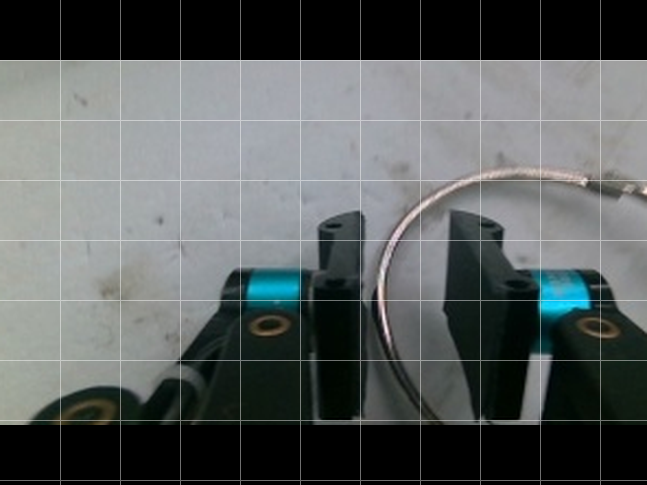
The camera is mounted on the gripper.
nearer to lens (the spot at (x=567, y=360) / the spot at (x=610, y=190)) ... The spot at (x=567, y=360).
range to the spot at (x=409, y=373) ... 0.102 m.
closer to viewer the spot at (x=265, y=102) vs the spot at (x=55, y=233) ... The spot at (x=55, y=233).
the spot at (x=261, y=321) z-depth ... 0.072 m.
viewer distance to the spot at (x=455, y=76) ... 0.150 m.
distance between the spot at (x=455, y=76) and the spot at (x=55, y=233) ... 0.122 m.
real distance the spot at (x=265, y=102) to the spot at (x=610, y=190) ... 0.103 m.
